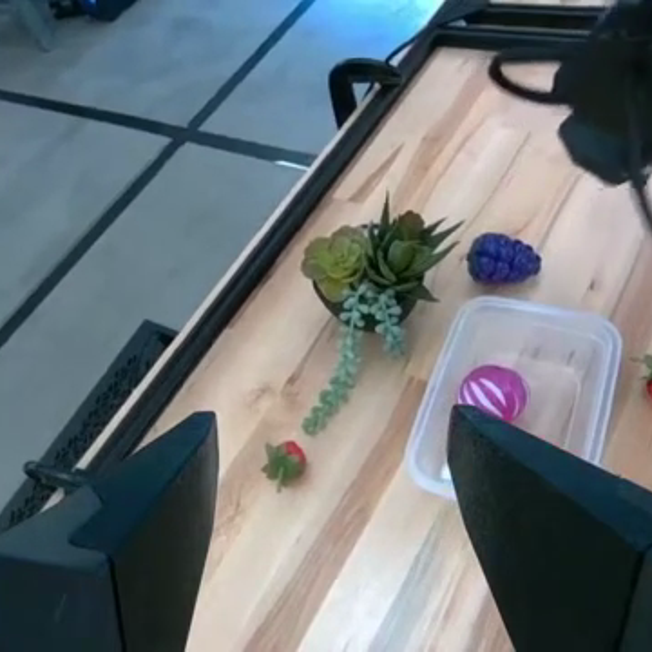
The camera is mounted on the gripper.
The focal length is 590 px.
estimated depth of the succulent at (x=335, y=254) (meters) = 0.517
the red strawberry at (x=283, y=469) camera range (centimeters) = 47.8
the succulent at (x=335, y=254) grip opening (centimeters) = 5.8
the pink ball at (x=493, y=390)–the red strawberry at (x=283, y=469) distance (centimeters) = 17.5
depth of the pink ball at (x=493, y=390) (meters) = 0.438
